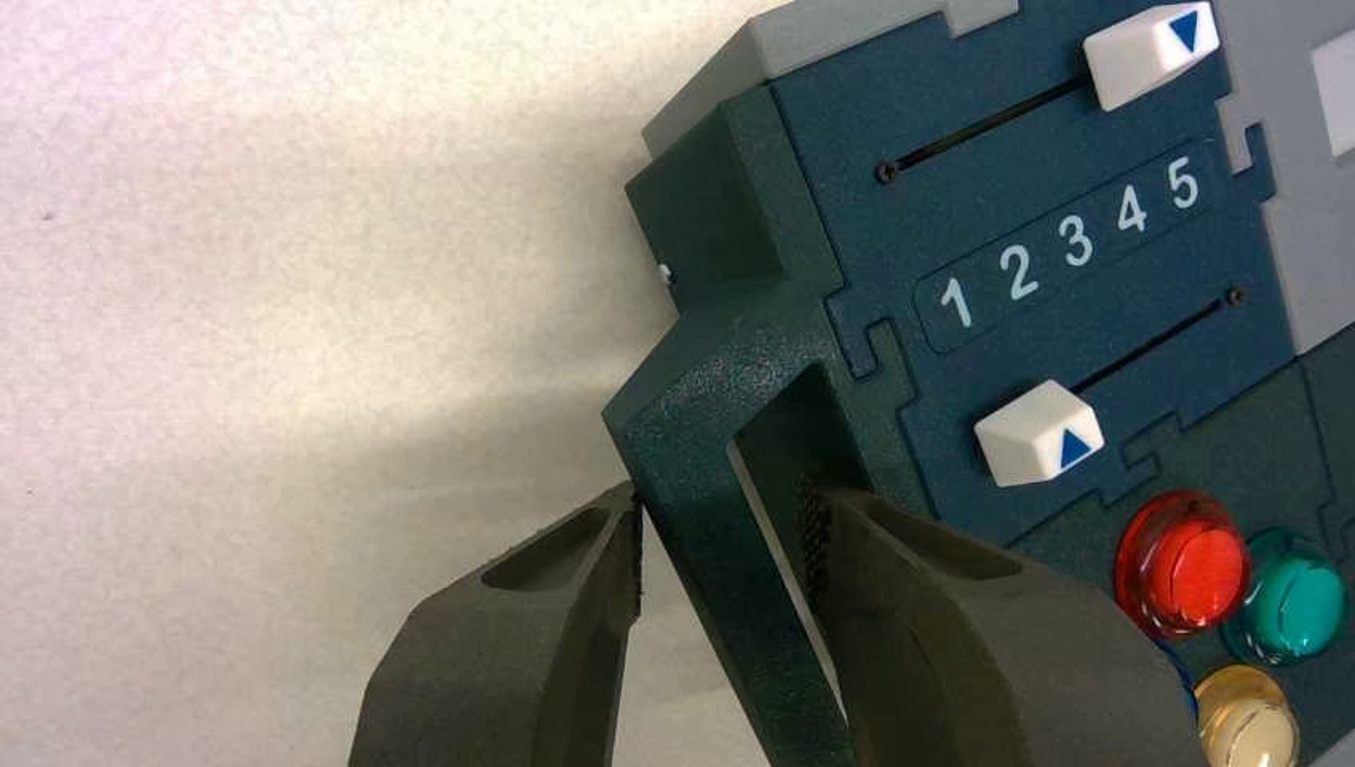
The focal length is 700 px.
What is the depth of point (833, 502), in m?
0.120
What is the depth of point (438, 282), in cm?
18.3
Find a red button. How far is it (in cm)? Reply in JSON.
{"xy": [1183, 568], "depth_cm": 13.8}
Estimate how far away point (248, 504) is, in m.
0.175
